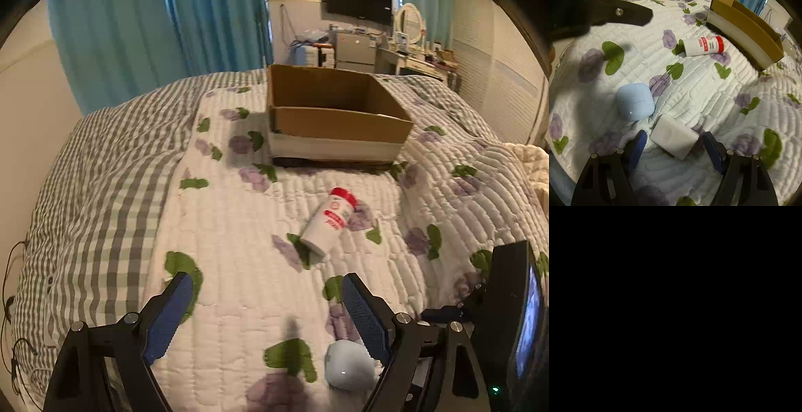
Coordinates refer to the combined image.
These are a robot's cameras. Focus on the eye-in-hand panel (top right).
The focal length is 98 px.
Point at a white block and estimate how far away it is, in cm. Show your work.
Position in the image: (674, 137)
Edge pixels: (656, 124), (691, 149)
Size in the image = sqrt((691 - 656)^2 + (149 - 124)^2) = 43 px
Actual size ≈ 5.2 cm
Depth = focal length * actual size / size in the image = 98 * 5.2 / 43 = 11.9 cm
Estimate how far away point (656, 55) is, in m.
0.139
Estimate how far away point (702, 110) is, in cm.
13.8
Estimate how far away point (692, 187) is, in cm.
6.9
